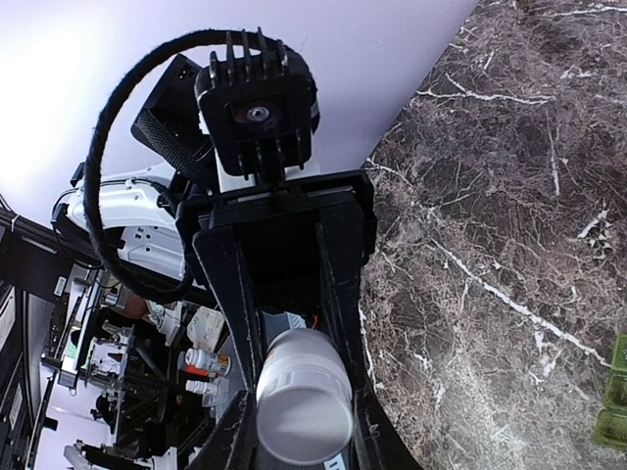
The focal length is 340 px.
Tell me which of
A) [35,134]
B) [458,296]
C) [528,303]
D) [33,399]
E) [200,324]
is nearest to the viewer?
[528,303]

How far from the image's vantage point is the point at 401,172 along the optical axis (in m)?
0.52

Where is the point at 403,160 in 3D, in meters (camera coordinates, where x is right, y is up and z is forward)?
(0.163, 0.124, 0.527)

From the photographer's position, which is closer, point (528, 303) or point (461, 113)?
point (528, 303)

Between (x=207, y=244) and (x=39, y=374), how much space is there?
14.199ft

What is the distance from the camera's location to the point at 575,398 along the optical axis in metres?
0.20

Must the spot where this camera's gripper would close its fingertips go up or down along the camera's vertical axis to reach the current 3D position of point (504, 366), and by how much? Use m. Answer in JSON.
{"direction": "down", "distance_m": 0.074}

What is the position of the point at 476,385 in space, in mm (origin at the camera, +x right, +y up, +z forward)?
(173, -150, 284)

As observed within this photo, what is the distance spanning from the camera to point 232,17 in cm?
48.2

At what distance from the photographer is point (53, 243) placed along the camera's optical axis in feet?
2.03

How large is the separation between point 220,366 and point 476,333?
64.3cm

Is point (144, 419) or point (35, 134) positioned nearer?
point (35, 134)

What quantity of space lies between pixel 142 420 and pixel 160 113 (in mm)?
3564

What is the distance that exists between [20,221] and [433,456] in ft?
2.84

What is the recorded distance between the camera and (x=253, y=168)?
12.6 centimetres

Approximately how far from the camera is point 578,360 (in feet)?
0.68

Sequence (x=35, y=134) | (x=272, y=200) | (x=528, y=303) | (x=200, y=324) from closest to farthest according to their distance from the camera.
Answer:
1. (x=272, y=200)
2. (x=528, y=303)
3. (x=35, y=134)
4. (x=200, y=324)

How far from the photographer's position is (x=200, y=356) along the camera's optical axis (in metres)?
0.76

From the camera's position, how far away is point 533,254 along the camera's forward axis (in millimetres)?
285

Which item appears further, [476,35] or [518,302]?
[476,35]

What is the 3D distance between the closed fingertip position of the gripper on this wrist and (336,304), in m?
0.05

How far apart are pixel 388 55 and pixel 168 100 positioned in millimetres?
508

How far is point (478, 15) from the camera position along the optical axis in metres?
0.47

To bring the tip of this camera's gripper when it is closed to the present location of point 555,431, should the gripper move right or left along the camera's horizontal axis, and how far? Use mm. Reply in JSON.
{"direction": "right", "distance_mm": 214}

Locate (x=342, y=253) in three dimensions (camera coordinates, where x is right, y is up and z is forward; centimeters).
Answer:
(1.6, -0.7, 14.0)

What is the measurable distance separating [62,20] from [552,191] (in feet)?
2.54

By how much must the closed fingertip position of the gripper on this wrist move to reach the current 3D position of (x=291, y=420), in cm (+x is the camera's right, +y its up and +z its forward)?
(-0.4, 0.0, -0.9)
